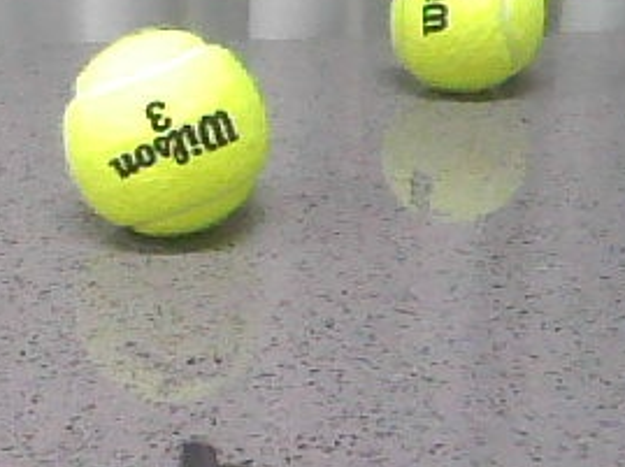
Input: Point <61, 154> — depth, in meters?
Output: 0.468 m
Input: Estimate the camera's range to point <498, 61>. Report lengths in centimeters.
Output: 52.1 cm
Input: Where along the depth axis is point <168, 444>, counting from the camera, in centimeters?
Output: 27.0 cm
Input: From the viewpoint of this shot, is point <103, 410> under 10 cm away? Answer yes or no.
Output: No
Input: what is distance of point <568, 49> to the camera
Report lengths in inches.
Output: 24.7 in
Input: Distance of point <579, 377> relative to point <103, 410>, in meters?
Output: 0.124 m
